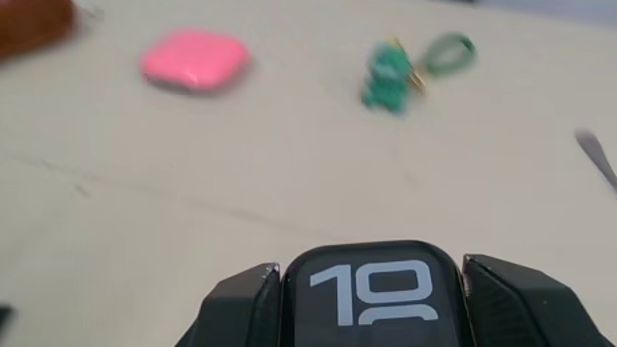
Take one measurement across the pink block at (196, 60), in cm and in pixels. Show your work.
True size ≈ 8.0 cm
Edge pixels: (148, 50), (244, 71)
Size in the image = √((244 − 148)² + (71 − 50)²) = 98 px
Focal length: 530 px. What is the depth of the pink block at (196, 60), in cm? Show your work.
Depth = focal length × true size ÷ size in the image = 530 × 8.0 ÷ 98 = 43.3 cm
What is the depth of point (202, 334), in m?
0.073
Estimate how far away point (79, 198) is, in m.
0.336
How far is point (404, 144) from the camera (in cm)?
38.6
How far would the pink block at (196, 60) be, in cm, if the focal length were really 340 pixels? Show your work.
Depth = focal length × true size ÷ size in the image = 340 × 8.0 ÷ 98 = 27.8 cm
